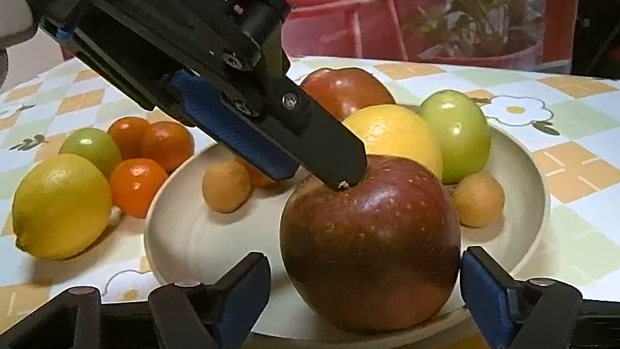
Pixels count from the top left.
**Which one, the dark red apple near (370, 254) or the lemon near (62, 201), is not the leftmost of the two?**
The dark red apple.

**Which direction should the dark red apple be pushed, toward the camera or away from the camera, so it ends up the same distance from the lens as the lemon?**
Away from the camera.

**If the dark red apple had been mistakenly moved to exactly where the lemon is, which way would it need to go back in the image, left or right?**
Right.

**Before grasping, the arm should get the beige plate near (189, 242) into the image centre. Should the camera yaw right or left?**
Left.

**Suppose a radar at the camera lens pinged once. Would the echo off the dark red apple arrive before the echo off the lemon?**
Yes.

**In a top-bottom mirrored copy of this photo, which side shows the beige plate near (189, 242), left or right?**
Left.

